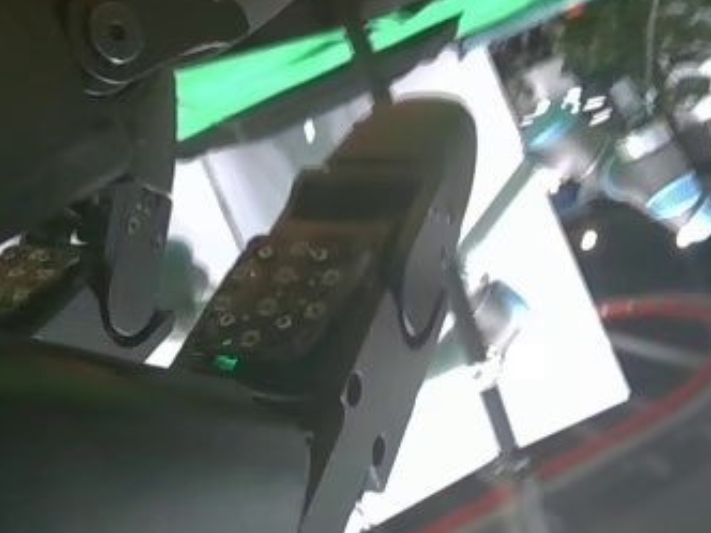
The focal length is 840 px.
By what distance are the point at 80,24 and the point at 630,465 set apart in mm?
3976

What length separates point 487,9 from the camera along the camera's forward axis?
3.879ft

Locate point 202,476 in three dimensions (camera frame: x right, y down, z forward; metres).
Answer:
(-0.014, 0.019, 0.075)

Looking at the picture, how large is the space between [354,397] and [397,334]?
0.047 ft

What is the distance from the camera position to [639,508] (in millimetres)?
3497

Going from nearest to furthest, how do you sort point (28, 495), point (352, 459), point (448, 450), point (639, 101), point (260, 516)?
point (28, 495) < point (260, 516) < point (352, 459) < point (639, 101) < point (448, 450)

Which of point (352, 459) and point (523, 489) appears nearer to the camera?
point (352, 459)

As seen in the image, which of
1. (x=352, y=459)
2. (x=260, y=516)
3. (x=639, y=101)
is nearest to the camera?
(x=260, y=516)

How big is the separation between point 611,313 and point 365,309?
500.0cm

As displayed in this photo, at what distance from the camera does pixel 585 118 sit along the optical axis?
1453 millimetres

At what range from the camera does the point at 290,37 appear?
2.694 ft

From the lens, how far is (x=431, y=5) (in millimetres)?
870

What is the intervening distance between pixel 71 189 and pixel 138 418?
0.036 meters

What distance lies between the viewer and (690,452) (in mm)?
3654

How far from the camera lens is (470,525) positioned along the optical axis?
3.744 meters

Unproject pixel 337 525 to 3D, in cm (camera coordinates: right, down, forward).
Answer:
(-0.2, 3.1, 10.3)

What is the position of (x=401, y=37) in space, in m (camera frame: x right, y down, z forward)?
(0.053, -0.268, 0.959)

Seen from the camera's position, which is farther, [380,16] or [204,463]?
[380,16]

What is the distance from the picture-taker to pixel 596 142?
1.450m

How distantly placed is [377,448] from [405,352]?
1.4 cm

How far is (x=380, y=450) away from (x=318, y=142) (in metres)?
1.489

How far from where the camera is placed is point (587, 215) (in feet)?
15.952

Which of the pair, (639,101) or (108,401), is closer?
(108,401)
